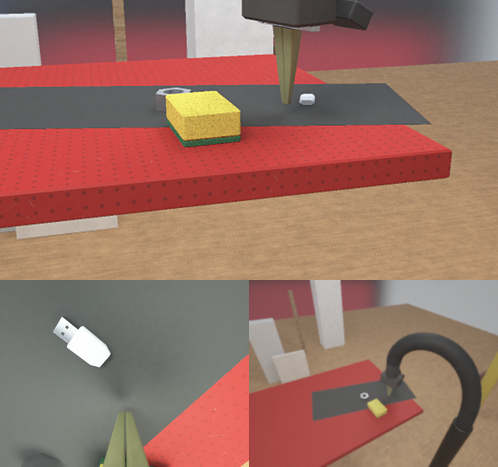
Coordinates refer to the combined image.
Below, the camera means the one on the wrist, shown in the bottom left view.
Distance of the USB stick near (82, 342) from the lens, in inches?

around 3.5in

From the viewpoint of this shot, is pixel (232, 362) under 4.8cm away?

no

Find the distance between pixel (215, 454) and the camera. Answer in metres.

around 0.153m

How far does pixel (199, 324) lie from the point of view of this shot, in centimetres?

around 9.0cm

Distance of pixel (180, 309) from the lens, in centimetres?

around 8.6cm

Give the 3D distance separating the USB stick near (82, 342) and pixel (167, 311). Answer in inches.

around 2.3in

